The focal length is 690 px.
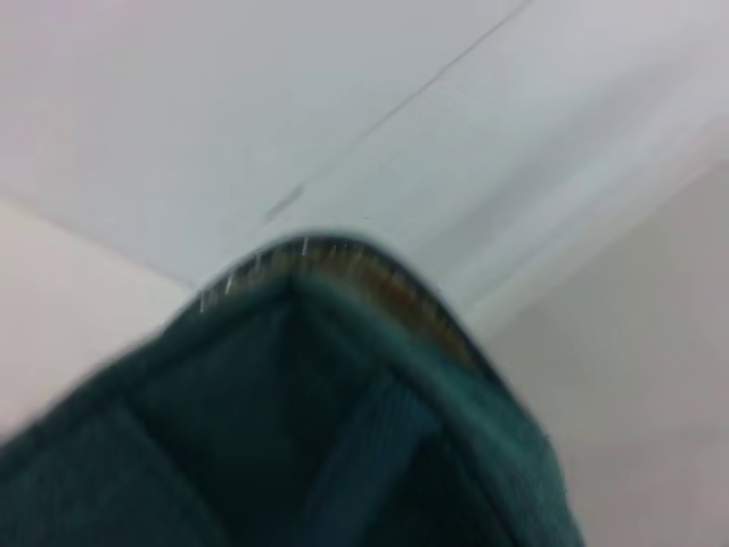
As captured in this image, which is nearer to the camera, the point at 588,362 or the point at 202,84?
the point at 202,84

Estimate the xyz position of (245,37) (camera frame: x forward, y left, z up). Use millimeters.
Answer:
(441, 70, 152)

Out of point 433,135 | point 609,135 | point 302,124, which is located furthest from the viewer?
point 609,135

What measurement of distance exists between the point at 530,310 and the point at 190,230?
104.1cm

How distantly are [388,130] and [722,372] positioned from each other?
3.677ft

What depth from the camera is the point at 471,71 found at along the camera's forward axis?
0.614 metres

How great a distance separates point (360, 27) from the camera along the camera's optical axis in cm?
49.2

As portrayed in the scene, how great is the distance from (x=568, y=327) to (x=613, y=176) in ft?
1.579

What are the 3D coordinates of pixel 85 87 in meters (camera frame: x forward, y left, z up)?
(0.408, 0.158, 0.110)

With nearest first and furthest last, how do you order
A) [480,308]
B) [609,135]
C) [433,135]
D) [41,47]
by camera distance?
[41,47] < [433,135] < [609,135] < [480,308]

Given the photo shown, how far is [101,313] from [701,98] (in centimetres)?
89.7

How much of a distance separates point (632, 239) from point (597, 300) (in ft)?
0.482

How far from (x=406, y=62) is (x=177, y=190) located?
206 mm

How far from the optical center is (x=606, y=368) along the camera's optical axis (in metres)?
1.455

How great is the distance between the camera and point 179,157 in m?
0.502

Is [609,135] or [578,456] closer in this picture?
[609,135]

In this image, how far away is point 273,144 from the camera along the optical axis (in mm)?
547

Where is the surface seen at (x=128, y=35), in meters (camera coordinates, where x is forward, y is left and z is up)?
(0.395, 0.129, 0.136)

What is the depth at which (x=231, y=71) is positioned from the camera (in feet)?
1.508

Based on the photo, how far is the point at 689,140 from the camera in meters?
1.142

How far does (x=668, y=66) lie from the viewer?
2.757 ft

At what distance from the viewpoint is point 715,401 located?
4.647 ft

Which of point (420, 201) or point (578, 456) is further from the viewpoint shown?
point (578, 456)
